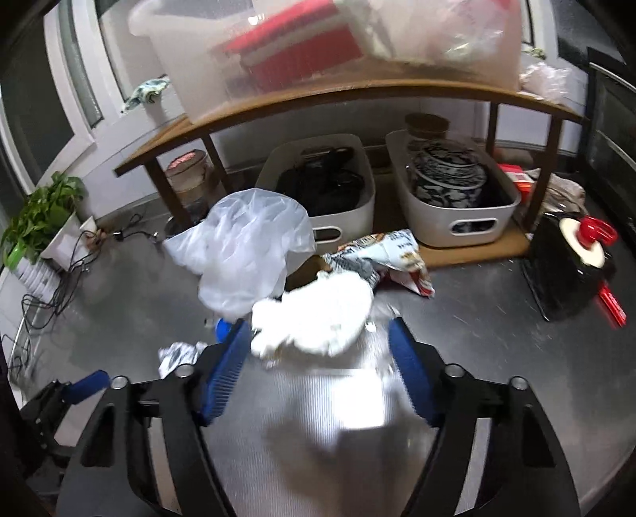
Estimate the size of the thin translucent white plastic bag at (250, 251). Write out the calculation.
True size ~ 8.5 cm
Opposite edges: (217, 202), (279, 295)
Size in the image = sqrt((279 - 217)**2 + (295 - 202)**2) = 112 px
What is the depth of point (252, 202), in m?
0.179
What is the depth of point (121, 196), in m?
0.449
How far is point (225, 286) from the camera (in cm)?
16.9
